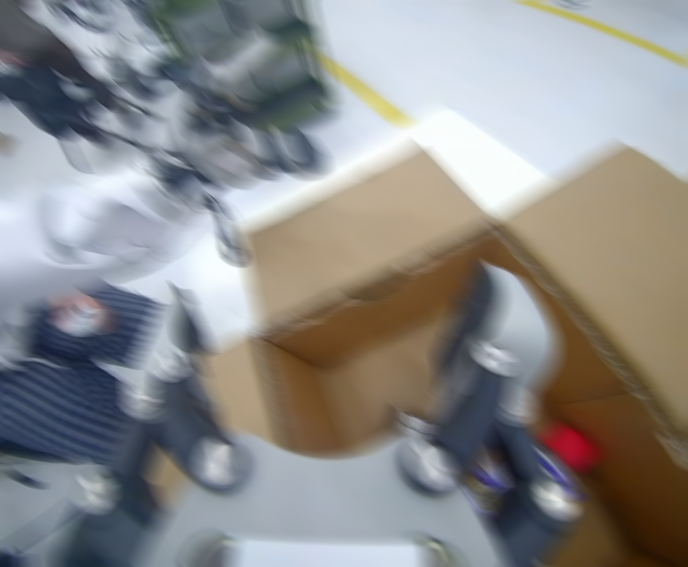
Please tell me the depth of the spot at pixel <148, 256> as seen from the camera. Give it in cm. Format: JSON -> {"value_cm": 28.6}
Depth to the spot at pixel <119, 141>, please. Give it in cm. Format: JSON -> {"value_cm": 199.5}
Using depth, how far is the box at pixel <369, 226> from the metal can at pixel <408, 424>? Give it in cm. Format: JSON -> {"value_cm": 20.0}
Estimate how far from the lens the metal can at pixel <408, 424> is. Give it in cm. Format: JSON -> {"value_cm": 28.2}
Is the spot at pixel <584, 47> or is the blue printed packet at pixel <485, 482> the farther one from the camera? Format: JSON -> {"value": "spot at pixel <584, 47>"}
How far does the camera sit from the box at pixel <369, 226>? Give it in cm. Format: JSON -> {"value_cm": 26.7}
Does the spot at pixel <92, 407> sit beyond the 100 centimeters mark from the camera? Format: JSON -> {"value": false}
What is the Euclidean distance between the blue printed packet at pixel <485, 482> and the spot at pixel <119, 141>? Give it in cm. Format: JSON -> {"value_cm": 286.7}
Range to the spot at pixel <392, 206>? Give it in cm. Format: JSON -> {"value_cm": 27.0}
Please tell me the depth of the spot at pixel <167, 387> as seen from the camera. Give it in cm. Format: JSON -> {"value_cm": 7.2}
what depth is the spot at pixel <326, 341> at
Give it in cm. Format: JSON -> {"value_cm": 30.3}
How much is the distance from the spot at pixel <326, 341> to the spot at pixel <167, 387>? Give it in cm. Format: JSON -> {"value_cm": 23.5}
